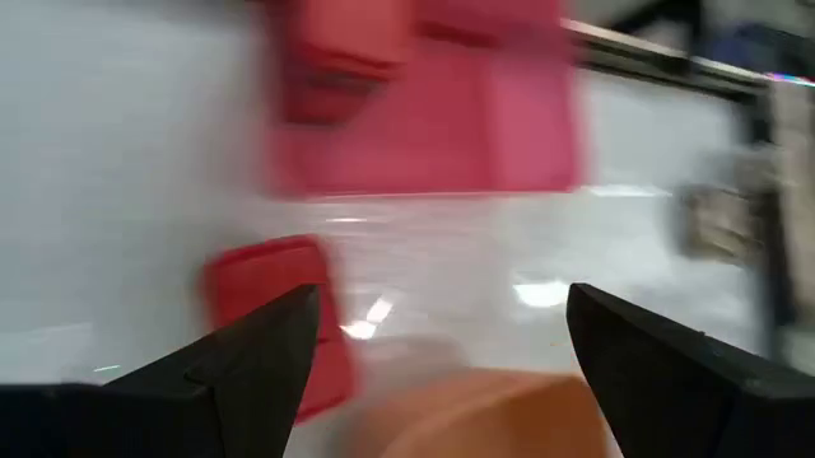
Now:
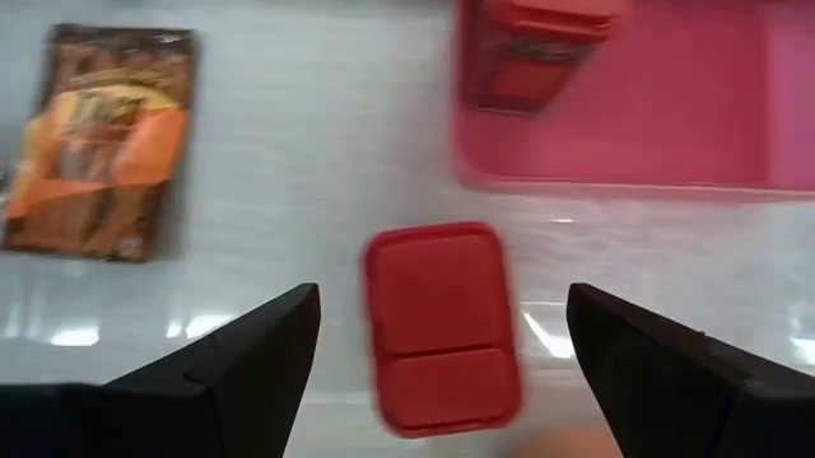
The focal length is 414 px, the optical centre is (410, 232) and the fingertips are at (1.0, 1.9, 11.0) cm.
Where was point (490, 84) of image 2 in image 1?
[302, 107]
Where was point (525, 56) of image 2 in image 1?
[330, 87]
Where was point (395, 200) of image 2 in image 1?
[212, 212]
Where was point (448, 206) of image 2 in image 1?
[268, 214]
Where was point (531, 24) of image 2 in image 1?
[335, 65]
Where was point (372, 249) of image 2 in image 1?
[216, 268]
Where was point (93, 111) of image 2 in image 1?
out of view
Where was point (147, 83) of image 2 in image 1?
out of view
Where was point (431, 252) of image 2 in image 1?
[275, 264]
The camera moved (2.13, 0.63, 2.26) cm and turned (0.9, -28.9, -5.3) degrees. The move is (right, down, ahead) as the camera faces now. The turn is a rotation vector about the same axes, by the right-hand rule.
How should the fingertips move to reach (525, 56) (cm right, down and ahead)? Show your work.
In image 1: (330, 87)
Lens distortion: small
Corrected for the turn = (330, 87) rotated by (-0.9, 28.9, 5.3) degrees = (558, 92)
Shift in y = 92 - 56 = 36 px
Pixels from centre = 92 - 232 = -140 px
Depth = (focal length · move down - pixels from centre · move ahead) / shift = (414 · 0.63 - (-140) · 2.26) / 36 = (260.82 - (-316.4)) / 36 = 577.22 / 36 = 16.0 cm
Right of the camera = (x - centre x) · depth / focal length = (525 - 410) · 16.0 / 414 = 4.4 cm
Down from the camera = (y - centre y) · depth / focal length = (56 - 232) · 16.0 / 414 = -6.8 cm
From the fingertips = (right, down, depth) - fingertips = (4.4, -6.8, 16.0) - (1.0, 1.9, 11.0) = (3.4, -8.7, 5.0) cm
Would the fingertips close on that exact spot? no
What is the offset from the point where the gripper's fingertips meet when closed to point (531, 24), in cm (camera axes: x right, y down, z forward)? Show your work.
In image 1: (335, 65)
Lens distortion: small
Corrected for the turn = (335, 65) rotated by (-0.9, 28.9, 5.3) degrees = (566, 68)
Shift in y = 68 - 24 = 44 px
Pixels from centre = 68 - 232 = -164 px
Depth = (focal length · move down - pixels from centre · move ahead) / shift = (414 · 0.63 - (-164) · 2.26) / 44 = (260.82 - (-370.64)) / 44 = 631.46 / 44 = 14.4 cm
Right of the camera = (x - centre x) · depth / focal length = (531 - 410) · 14.4 / 414 = 4.2 cm
Down from the camera = (y - centre y) · depth / focal length = (24 - 232) · 14.4 / 414 = -7.2 cm
From the fingertips = (right, down, depth) - fingertips = (4.2, -7.2, 14.4) - (1.0, 1.9, 11.0) = (3.2, -9.1, 3.4) cm
Would the fingertips close on that exact spot? no
